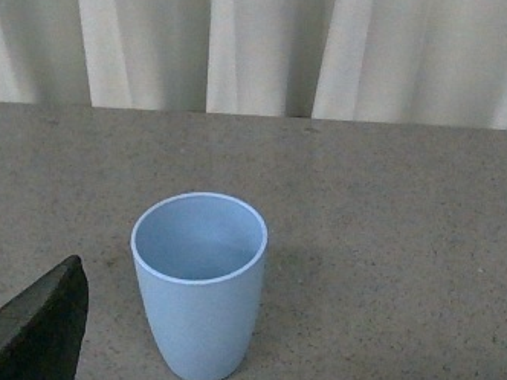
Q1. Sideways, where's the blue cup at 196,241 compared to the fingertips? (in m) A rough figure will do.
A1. From here, 0.06 m to the left.

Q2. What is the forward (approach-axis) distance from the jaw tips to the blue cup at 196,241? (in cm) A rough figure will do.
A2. 24 cm forward.

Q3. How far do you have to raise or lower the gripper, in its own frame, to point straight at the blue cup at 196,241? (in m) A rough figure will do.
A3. Move the gripper 0.18 m down.

